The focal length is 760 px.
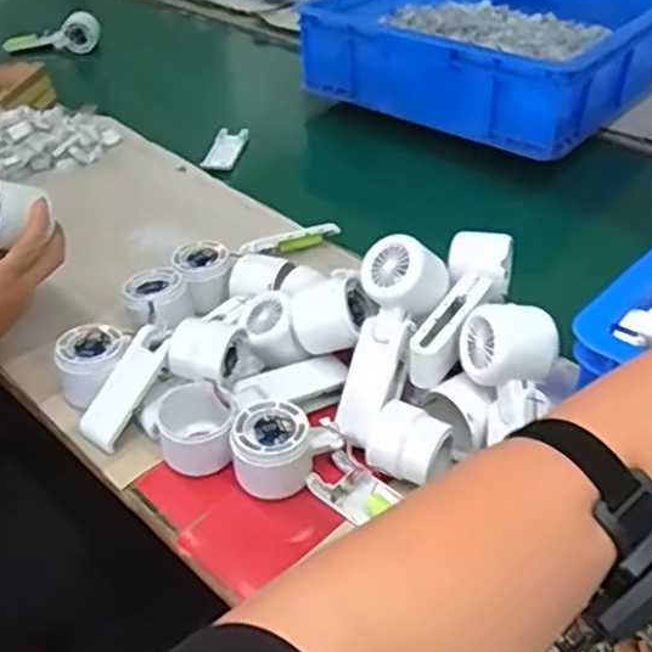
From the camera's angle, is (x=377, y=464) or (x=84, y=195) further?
(x=84, y=195)

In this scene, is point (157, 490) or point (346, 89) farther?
point (346, 89)

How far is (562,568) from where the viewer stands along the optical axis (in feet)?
1.16

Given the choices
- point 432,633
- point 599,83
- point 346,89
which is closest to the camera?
point 432,633

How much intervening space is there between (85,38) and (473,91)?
0.73m

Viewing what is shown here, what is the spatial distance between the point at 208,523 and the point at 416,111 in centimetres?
65.6

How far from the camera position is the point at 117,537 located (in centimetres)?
86.5

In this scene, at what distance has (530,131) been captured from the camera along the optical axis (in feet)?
2.95

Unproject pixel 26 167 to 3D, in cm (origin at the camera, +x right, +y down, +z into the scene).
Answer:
(-39.0, -20.6, 97.6)

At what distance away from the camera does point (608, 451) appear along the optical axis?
0.39m

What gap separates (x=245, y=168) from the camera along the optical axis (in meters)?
2.00

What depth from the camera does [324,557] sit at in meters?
0.35

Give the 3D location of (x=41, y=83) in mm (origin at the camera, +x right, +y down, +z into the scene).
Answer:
(-419, -358, 1107)

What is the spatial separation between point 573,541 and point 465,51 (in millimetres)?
692

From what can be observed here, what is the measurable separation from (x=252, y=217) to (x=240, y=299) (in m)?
0.24

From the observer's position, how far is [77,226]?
94.7cm

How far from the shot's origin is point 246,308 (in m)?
0.66

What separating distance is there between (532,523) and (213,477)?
11.52 inches

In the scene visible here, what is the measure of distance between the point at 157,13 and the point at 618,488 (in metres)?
1.40

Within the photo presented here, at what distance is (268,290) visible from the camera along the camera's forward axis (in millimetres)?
664

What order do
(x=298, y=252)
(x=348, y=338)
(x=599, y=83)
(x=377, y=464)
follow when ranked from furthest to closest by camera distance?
1. (x=599, y=83)
2. (x=298, y=252)
3. (x=348, y=338)
4. (x=377, y=464)

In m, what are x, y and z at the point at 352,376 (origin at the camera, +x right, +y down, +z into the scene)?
(0.020, 0.040, 0.594)

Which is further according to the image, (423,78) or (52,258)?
(423,78)
